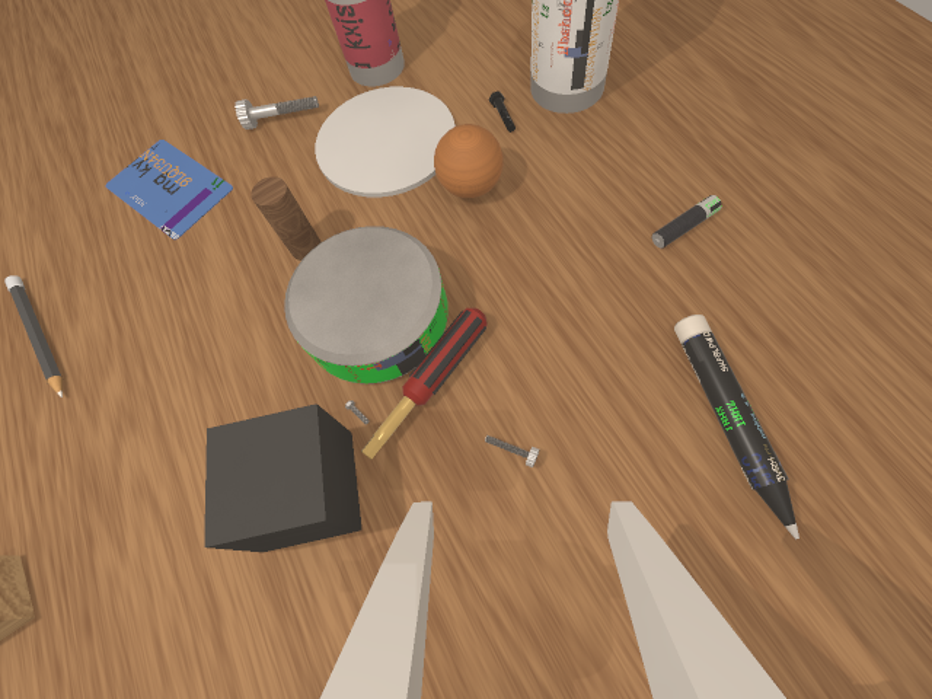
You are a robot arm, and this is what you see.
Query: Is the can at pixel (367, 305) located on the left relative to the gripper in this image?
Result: Yes.
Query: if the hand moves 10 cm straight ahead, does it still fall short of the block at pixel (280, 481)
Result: No.
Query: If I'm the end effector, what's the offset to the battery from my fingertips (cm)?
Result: 11.2 right / 2.5 up / 20.9 forward
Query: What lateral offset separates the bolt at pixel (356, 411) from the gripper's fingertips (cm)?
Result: 7.3 left
